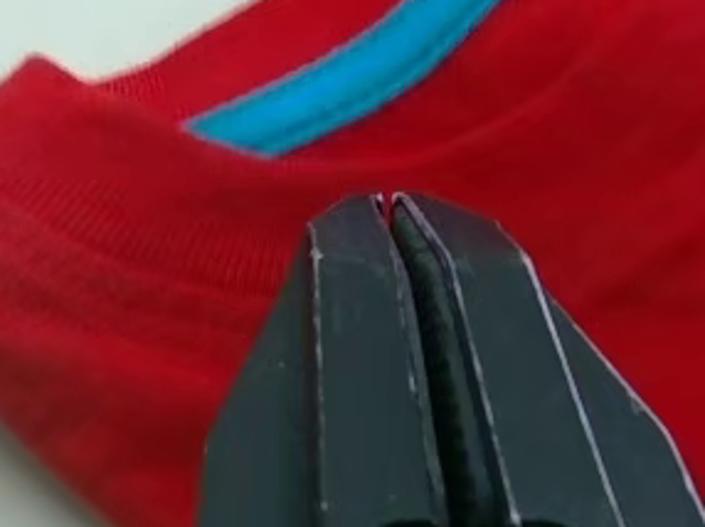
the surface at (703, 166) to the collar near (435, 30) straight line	37 millimeters.
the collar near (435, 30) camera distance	124 millimeters.
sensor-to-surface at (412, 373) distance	67 millimeters.
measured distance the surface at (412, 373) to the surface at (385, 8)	76 millimeters.
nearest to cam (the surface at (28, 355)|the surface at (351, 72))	The surface at (28, 355).
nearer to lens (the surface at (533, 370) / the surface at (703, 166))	The surface at (533, 370).
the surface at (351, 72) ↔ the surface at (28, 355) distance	52 millimeters.
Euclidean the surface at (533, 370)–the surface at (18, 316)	60 millimeters.
